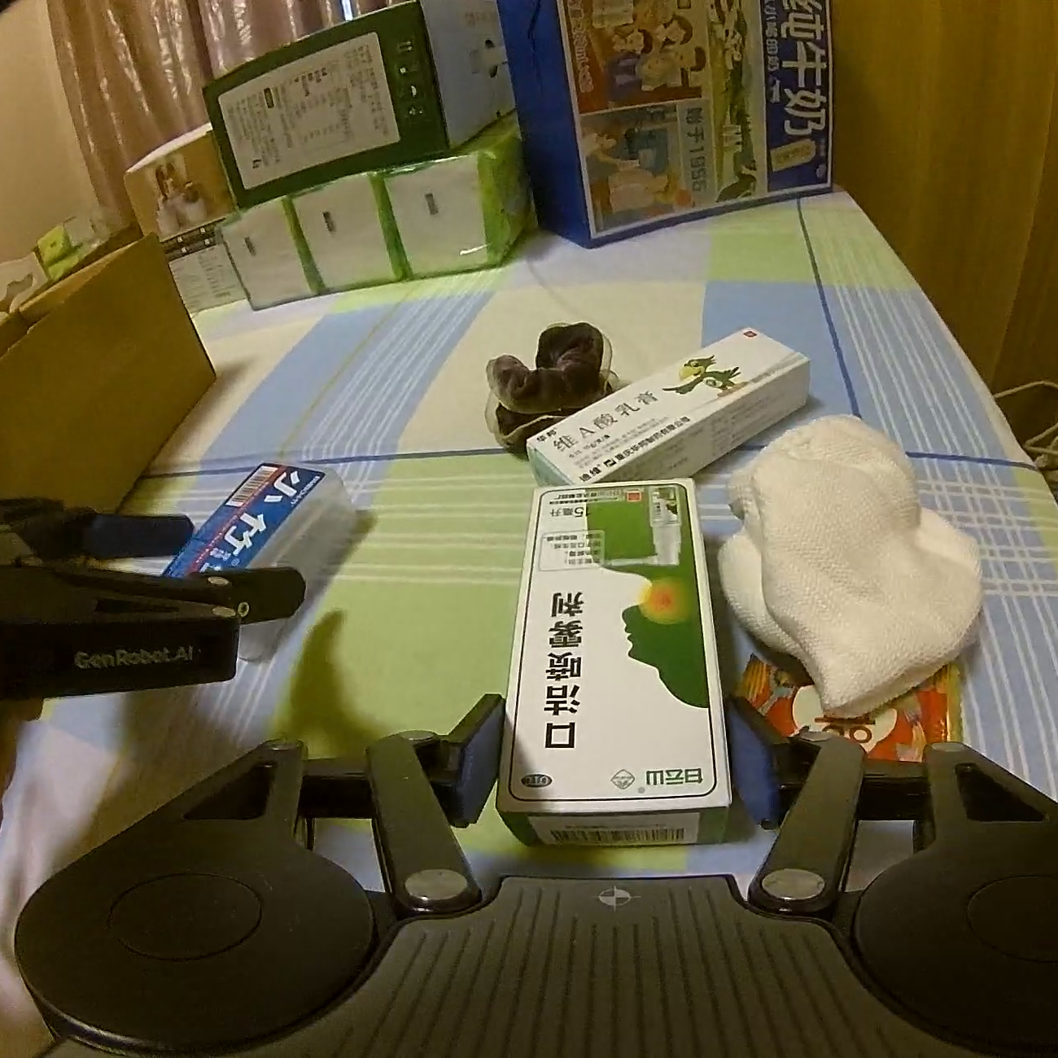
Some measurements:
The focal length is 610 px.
[request] As the camera sees it, on which side, right or left, is the dark scrunchie free to be touched without a sideways swipe also catching the orange packet located at (x=884, y=719)?
[reply] left
[request] A robot reported the dark scrunchie as the more distant object compared with the orange packet located at (x=884, y=719). Was that report accurate?
[reply] yes
[request] Moving sideways, through which edge could the orange packet located at (x=884, y=719) leave the frame after the shorter trip: right or left?
[reply] right
[request] If a grayscale depth render shows close things white and distant things black, which would be blacker, the white knit sock located at (x=850, y=561) or the dark scrunchie?
[reply] the dark scrunchie
[request] To shove the white knit sock located at (x=850, y=561) toward the middle of the image, which side of it do you press on, right or left?
[reply] right
[request] In the image, which direction should the white knit sock located at (x=850, y=561) be nudged to increase its distance from the dark scrunchie, left or right?
[reply] right
